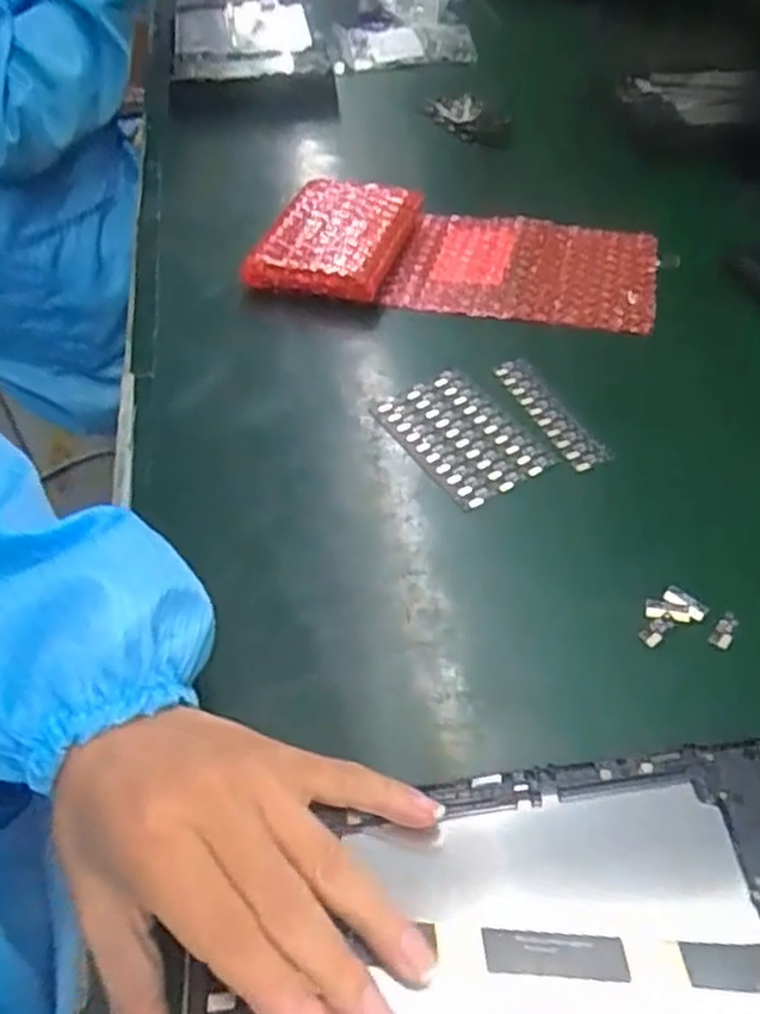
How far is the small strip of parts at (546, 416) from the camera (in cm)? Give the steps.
Edge pixels: (501, 363), (596, 466)
Physical span ~ 8.3 cm
Apparent span = sqrt((596 - 501)**2 + (466 - 363)**2) = 140 px
Focal length ~ 800 px
Depth = focal length * physical span / apparent span = 800 * 8.3 / 140 = 47.4 cm
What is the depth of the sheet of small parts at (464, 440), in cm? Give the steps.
Edge pixels: (412, 387), (514, 488)
Physical span ~ 8.3 cm
Apparent span = sqrt((514 - 412)**2 + (488 - 387)**2) = 144 px
Depth = focal length * physical span / apparent span = 800 * 8.3 / 144 = 46.1 cm
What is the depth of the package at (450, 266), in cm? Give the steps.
Edge pixels: (256, 243), (657, 298)
Physical span ~ 29.2 cm
Apparent span = sqrt((657 - 256)**2 + (298 - 243)**2) = 405 px
Depth = focal length * physical span / apparent span = 800 * 29.2 / 405 = 57.7 cm
